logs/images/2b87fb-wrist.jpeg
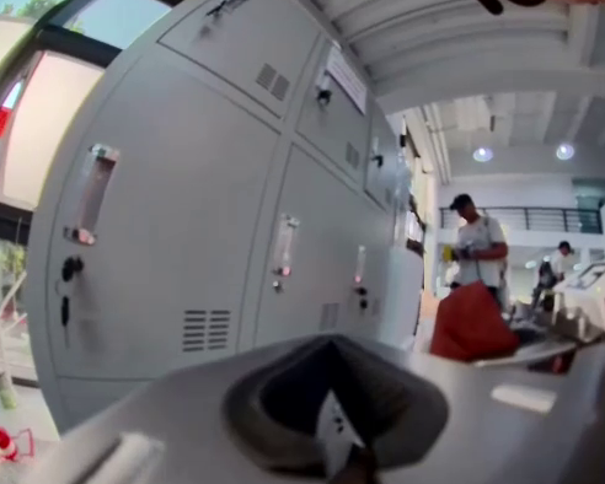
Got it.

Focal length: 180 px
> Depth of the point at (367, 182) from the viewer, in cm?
56.0 cm
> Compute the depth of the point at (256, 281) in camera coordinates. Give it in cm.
30.3 cm
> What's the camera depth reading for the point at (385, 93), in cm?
130.6 cm
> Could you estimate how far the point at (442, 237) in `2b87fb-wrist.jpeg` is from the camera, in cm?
532.7 cm
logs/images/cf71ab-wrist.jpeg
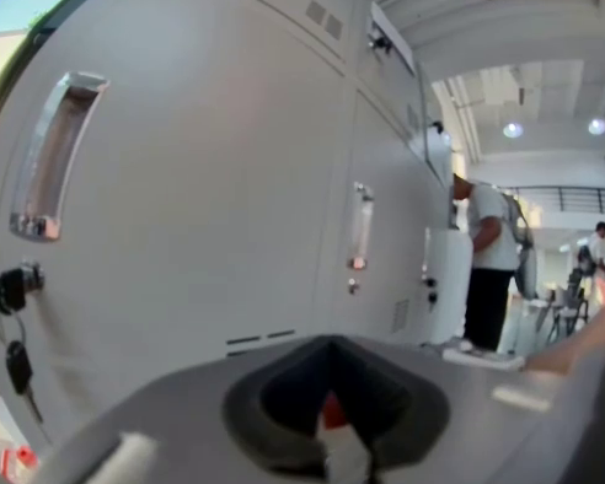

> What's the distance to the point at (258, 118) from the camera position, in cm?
14.2 cm
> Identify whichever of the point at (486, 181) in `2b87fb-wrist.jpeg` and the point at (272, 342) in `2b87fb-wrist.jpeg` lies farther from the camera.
The point at (486, 181) in `2b87fb-wrist.jpeg`
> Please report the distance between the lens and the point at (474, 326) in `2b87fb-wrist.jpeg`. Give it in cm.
9.6 cm
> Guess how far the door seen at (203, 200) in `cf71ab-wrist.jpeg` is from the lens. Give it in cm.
12.4 cm
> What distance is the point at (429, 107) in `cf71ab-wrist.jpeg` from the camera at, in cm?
43.4 cm
